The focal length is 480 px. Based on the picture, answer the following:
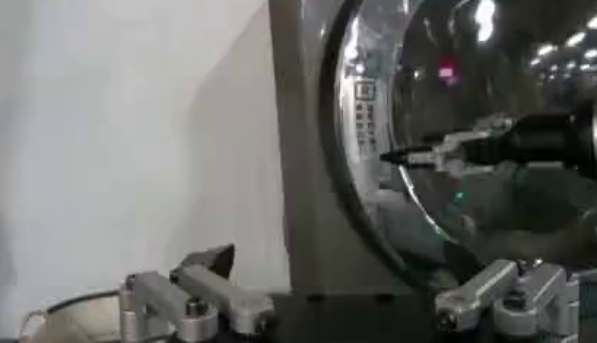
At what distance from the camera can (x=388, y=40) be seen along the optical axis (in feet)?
1.933

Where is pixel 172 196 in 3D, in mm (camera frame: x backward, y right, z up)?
(-1395, -354, -69)

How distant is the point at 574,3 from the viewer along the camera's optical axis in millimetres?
607

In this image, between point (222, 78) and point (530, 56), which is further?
point (222, 78)

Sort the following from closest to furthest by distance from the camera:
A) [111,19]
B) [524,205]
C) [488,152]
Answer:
[488,152], [524,205], [111,19]

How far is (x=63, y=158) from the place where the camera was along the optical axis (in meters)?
1.399

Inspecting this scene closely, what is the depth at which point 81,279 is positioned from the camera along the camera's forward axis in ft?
4.706

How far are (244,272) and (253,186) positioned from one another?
0.811 feet

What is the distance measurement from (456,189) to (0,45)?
4.428ft

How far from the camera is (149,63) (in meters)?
1.364

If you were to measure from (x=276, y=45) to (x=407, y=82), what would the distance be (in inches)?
7.09

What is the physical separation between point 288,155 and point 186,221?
830 millimetres

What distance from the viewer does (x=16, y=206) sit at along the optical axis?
141.9 cm

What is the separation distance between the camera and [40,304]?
1.449 metres

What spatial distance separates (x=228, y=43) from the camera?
1350 mm

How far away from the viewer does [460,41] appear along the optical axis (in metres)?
0.612

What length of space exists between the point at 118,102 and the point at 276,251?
0.613 meters

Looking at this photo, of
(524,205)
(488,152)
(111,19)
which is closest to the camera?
(488,152)

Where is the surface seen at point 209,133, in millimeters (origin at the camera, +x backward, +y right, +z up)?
(-1374, -250, 109)

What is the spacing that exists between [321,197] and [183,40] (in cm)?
90.1

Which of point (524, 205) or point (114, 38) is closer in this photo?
point (524, 205)

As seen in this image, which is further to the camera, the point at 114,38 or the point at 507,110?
the point at 114,38

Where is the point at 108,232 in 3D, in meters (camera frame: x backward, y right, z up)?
(-1.415, -0.540, -0.173)
